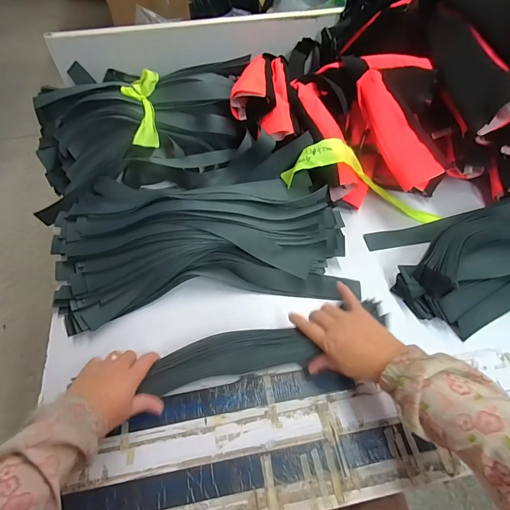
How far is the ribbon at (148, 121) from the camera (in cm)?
67.4
